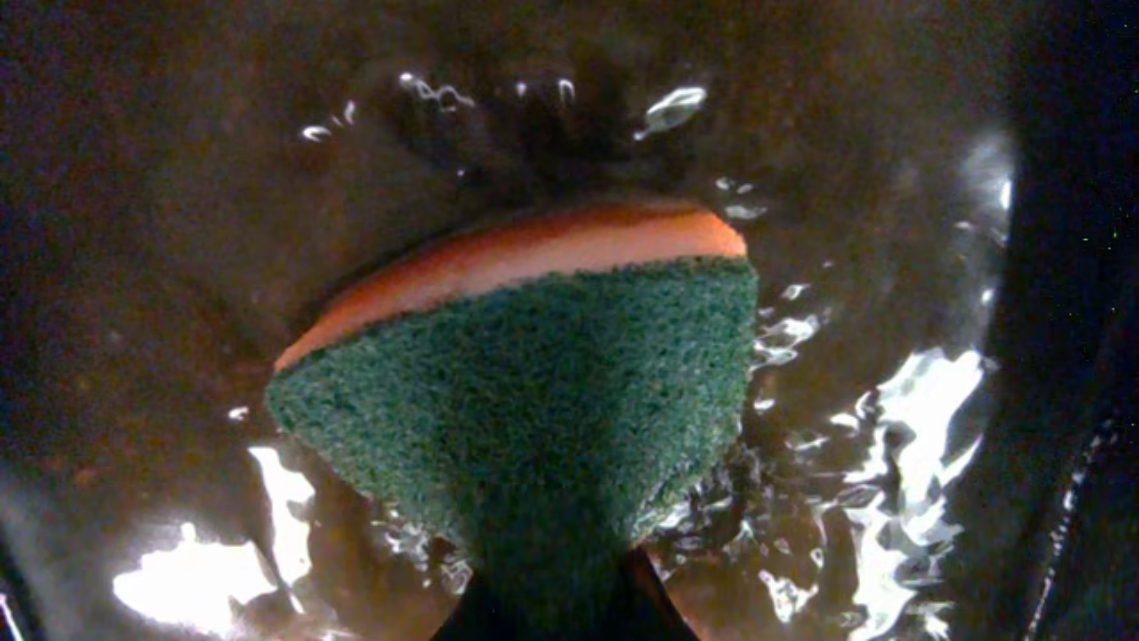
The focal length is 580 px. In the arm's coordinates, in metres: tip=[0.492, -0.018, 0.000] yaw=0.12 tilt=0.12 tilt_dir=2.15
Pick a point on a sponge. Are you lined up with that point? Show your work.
Sponge: pixel (536, 410)
Going straight down, the gripper lands at: (567, 499)
Offset right in the image ≈ -0.003 m
Offset up in the image ≈ 0.028 m
Image right, in the arm's axes = (cos(yaw), sin(yaw)) = (cos(0.12), sin(0.12)) = (0.993, 0.120)
Image up, in the arm's axes = (-sin(yaw), cos(yaw)) = (-0.120, 0.993)
Move = offset right × image right + offset up × image up = -0.003 × (0.993, 0.120) + 0.028 × (-0.120, 0.993) = (-0.006, 0.027) m
New position = tip + move = (0.492, -0.018) + (-0.006, 0.027) = (0.486, 0.009) m
Length of the move = √((-0.006)² + 0.027²) = 0.028 m
Lined up (within 0.02 m)? 0.028 ≥ 0.02, so no
